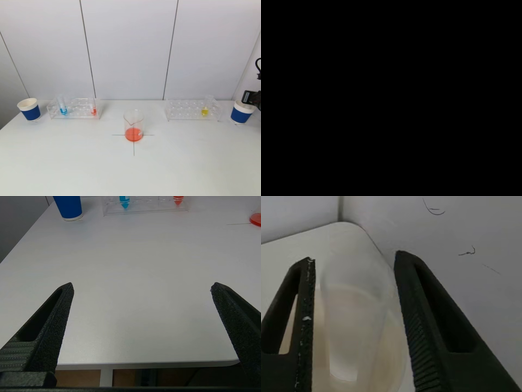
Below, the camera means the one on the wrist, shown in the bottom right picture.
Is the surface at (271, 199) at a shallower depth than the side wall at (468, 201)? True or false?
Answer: False.
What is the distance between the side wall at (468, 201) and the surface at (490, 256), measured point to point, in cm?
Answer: 3.4
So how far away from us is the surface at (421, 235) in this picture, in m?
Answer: 0.232
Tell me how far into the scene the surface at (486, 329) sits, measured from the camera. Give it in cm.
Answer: 20.9
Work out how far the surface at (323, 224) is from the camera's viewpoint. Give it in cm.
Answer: 33.6
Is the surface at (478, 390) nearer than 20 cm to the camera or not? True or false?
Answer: True.
